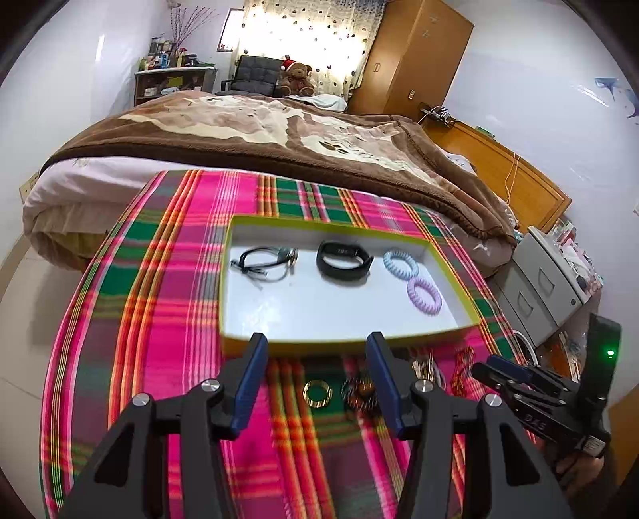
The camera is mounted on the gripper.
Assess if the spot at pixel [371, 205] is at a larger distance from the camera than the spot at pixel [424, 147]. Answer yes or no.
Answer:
No
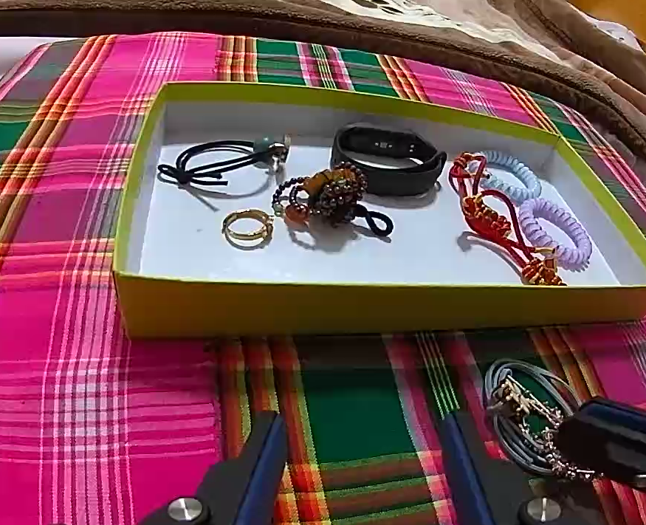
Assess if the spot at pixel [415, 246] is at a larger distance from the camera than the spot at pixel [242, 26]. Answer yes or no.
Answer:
No
